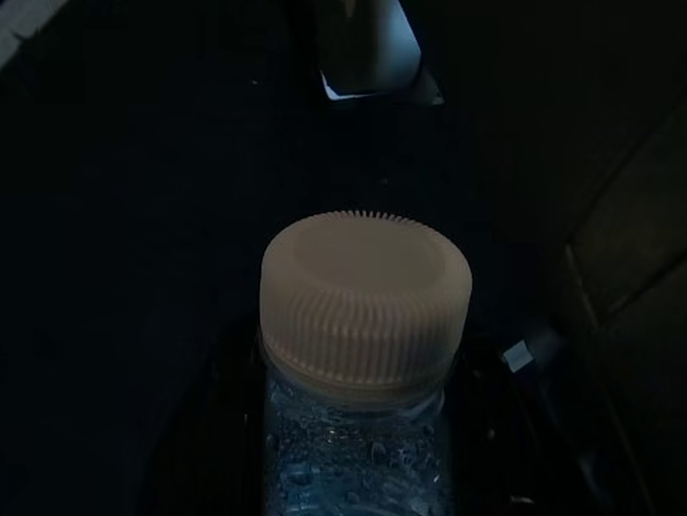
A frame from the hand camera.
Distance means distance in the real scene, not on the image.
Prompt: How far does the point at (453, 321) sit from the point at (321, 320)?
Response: 17 millimetres or so.

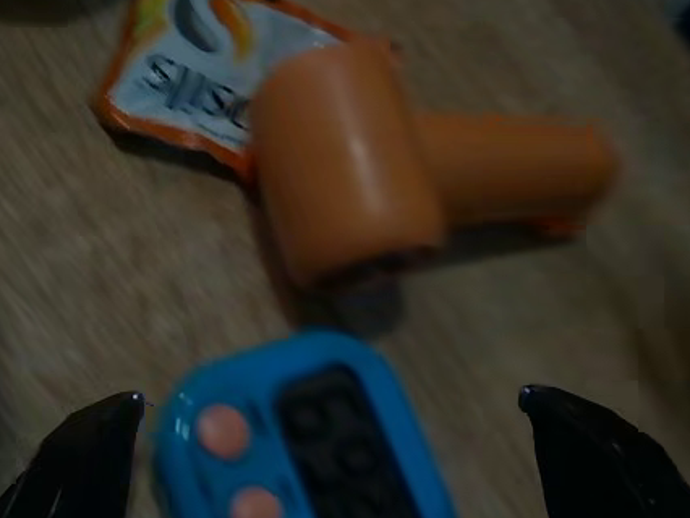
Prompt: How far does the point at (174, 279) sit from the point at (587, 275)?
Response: 151 millimetres or so.

